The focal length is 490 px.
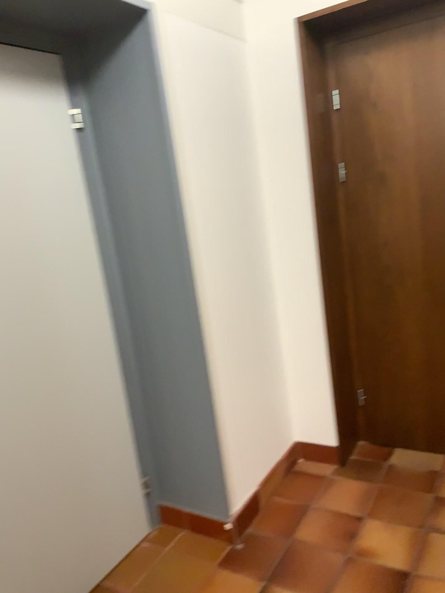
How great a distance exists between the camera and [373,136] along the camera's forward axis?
2412mm

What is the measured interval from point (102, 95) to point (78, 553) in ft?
5.95

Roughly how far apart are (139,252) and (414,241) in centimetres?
134

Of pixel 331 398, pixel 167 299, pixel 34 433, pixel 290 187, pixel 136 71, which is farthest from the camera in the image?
pixel 331 398

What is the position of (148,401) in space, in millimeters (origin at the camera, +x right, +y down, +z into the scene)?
(-335, 507, 2264)

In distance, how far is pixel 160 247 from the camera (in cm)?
202

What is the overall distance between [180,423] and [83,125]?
133cm

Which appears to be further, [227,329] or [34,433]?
[227,329]

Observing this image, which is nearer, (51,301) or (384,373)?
(51,301)

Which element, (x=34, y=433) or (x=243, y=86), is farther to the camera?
(x=243, y=86)

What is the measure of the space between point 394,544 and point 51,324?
1620mm

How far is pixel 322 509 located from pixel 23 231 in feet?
5.80

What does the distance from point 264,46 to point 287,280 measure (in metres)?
1.13

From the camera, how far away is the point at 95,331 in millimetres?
2020

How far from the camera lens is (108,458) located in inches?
81.7

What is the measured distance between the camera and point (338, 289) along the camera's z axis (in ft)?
8.50

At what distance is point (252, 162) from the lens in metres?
2.35

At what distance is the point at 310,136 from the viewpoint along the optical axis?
7.61 feet

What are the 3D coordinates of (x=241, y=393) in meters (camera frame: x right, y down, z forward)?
(0.09, 0.47, 2.23)

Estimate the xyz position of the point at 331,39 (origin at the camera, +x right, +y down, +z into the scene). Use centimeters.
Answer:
(54, -123, 243)

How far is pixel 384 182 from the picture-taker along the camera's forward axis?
243 centimetres

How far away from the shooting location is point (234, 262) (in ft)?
7.21

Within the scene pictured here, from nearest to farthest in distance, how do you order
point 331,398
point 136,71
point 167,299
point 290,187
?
point 136,71 < point 167,299 < point 290,187 < point 331,398
